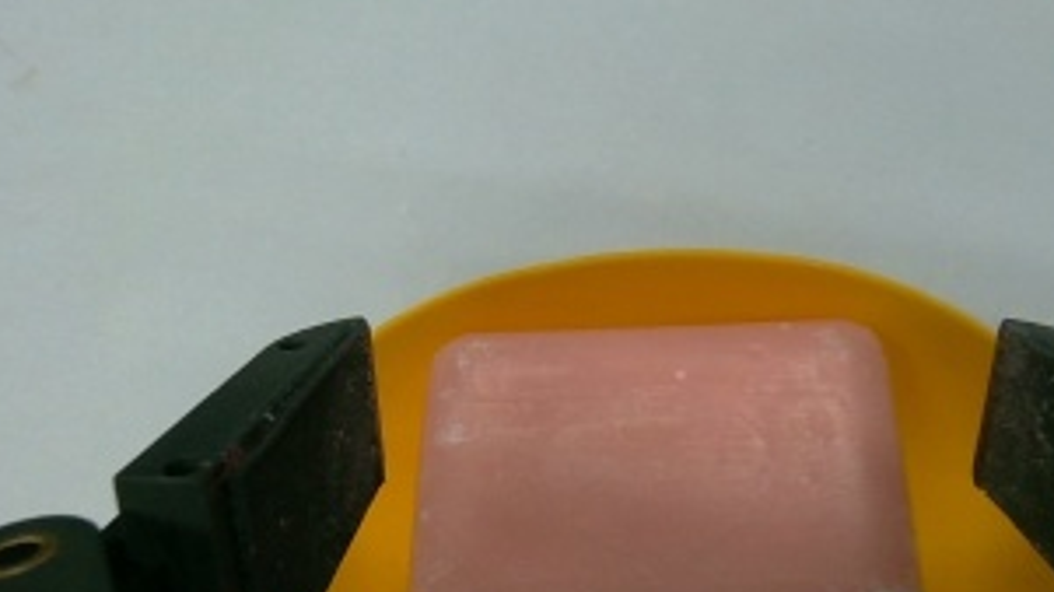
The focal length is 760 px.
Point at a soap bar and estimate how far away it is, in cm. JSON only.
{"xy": [663, 506], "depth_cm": 11.3}
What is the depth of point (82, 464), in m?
0.188
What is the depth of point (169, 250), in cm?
21.2
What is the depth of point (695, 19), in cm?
22.7
